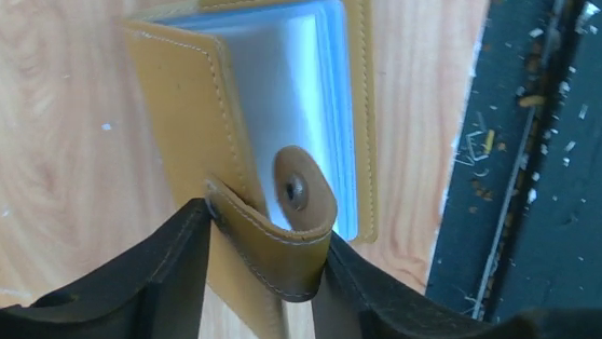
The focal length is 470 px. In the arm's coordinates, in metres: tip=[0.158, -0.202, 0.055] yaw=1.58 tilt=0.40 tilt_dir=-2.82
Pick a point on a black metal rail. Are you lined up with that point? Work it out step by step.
Black metal rail: at (589, 121)
Where the gripper would land: (254, 226)
Offset right in the picture: about 0.114 m
Offset up in the picture: about 0.025 m
Picture right, in the arm's axes = (cos(yaw), sin(yaw)) = (cos(1.58), sin(1.58)) = (-0.009, 1.000)
Picture up, in the arm's axes = (-sin(yaw), cos(yaw)) = (-1.000, -0.009)
Move = offset right * picture right + offset up * picture up = 0.114 * (-0.009, 1.000) + 0.025 * (-1.000, -0.009) = (-0.026, 0.114) m
Target = tip + move = (0.158, -0.202) + (-0.026, 0.114) = (0.132, -0.088) m
Distance to move = sqrt((-0.026)^2 + 0.114^2) = 0.117 m
Lined up (within 0.02 m)? 0.117 >= 0.02, so no
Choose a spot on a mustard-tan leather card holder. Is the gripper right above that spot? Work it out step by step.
Mustard-tan leather card holder: at (178, 109)
Where the gripper would land: (254, 226)
Offset right in the picture: about -0.028 m
Offset up in the picture: about 0.032 m
Picture right, in the arm's axes = (cos(yaw), sin(yaw)) = (cos(1.58), sin(1.58)) = (-0.009, 1.000)
Picture up, in the arm's axes = (-sin(yaw), cos(yaw)) = (-1.000, -0.009)
Move = offset right * picture right + offset up * picture up = -0.028 * (-0.009, 1.000) + 0.032 * (-1.000, -0.009) = (-0.032, -0.028) m
Target = tip + move = (0.158, -0.202) + (-0.032, -0.028) = (0.126, -0.230) m
Distance to move = sqrt((-0.032)^2 + (-0.028)^2) = 0.043 m
Lined up (within 0.02 m)? 0.043 >= 0.02, so no
